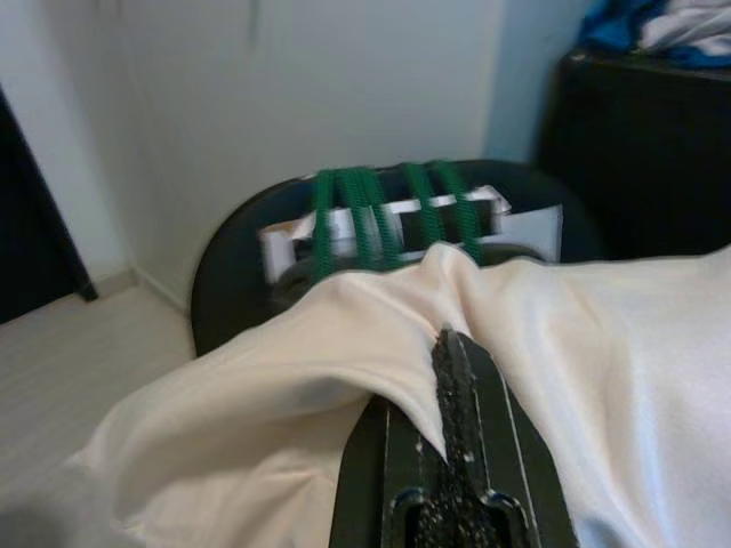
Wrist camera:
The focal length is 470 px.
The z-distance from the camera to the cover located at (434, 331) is eleven centimetres.
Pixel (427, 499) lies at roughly seven centimetres from the camera.
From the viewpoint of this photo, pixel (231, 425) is eleven centimetres away.
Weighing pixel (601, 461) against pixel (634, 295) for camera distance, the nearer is pixel (601, 461).
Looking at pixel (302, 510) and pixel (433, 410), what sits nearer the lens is pixel (433, 410).
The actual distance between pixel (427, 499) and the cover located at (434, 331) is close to five centimetres.
